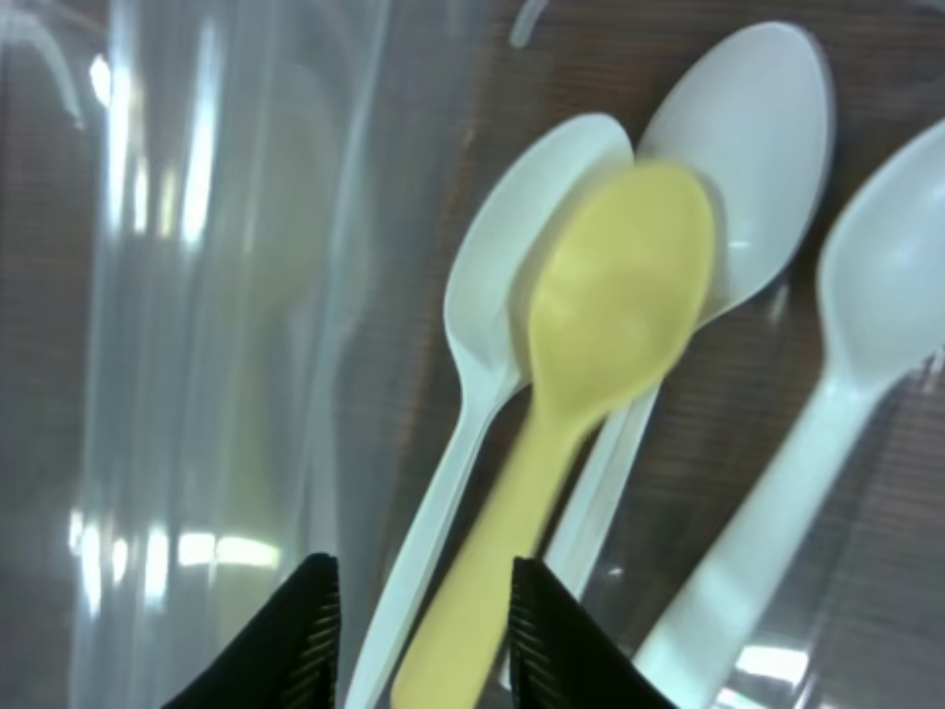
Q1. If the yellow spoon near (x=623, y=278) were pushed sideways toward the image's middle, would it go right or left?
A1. Left

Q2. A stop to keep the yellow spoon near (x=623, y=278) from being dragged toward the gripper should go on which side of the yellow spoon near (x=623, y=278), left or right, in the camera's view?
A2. Left

